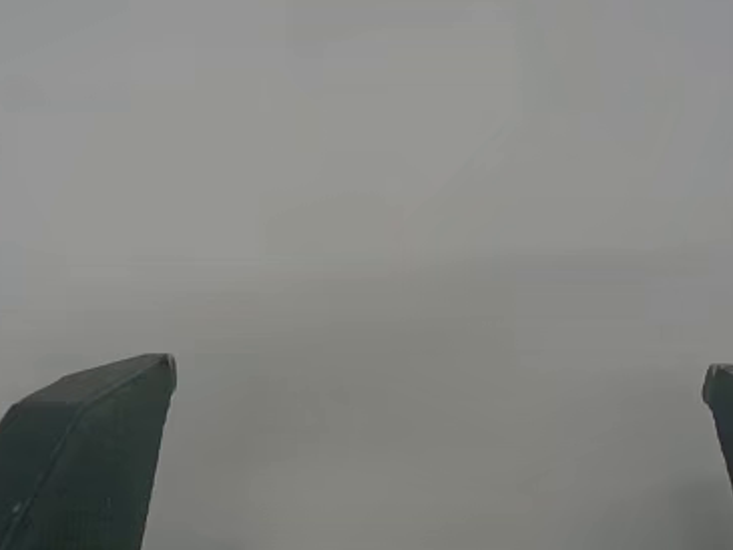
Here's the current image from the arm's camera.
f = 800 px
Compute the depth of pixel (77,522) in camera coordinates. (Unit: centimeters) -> Roughly 6.9 centimeters.
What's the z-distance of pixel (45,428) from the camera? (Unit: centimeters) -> 7.0 centimeters.
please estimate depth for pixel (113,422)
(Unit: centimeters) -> About 8.0 centimeters from the camera.
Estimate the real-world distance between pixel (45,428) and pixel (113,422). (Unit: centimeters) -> Roughly 1.1 centimeters in a straight line.
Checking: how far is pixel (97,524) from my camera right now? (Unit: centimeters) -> Roughly 7.3 centimeters from the viewpoint.
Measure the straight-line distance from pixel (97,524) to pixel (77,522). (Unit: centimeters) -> They're about 0.5 centimeters apart.
